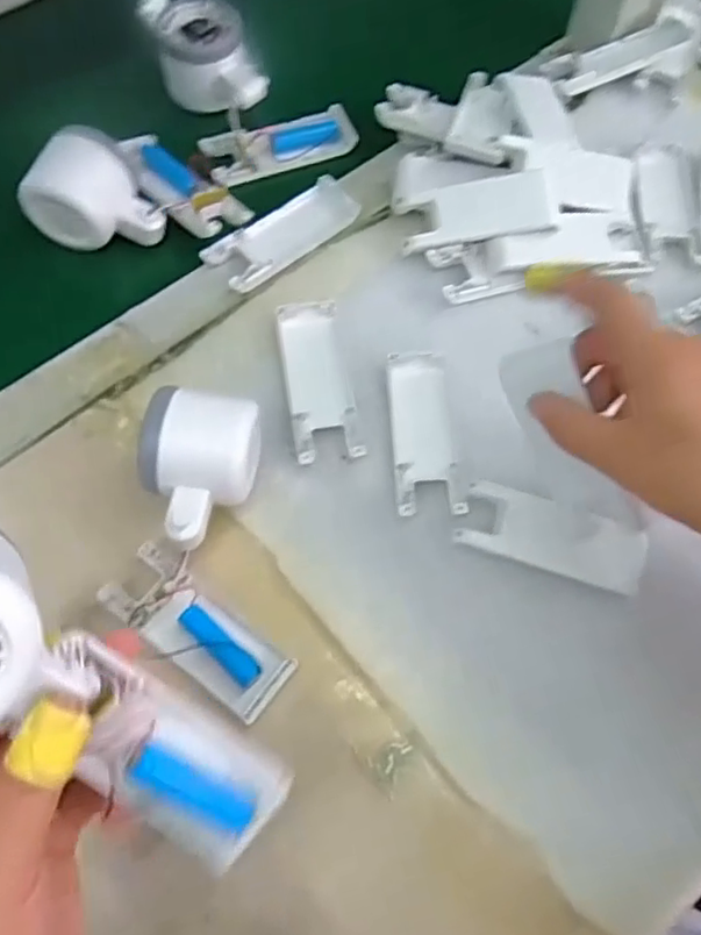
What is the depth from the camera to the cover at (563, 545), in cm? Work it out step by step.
Opposite edges: (457, 528), (639, 586)
True size across the view ≈ 10.6 cm
Size in the image = √((639 - 457)² + (586 - 528)²) = 191 px
Focal length ≈ 730 px
Distance from the camera = focal length · true size / size in the image = 730 · 10.6 / 191 = 40.5 cm
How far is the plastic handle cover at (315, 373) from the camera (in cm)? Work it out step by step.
Opposite edges: (325, 301), (350, 459)
True size across the view ≈ 9.7 cm
Size in the image = √((350 - 325)² + (459 - 301)²) = 160 px
Distance from the camera = focal length · true size / size in the image = 730 · 9.7 / 160 = 44.3 cm
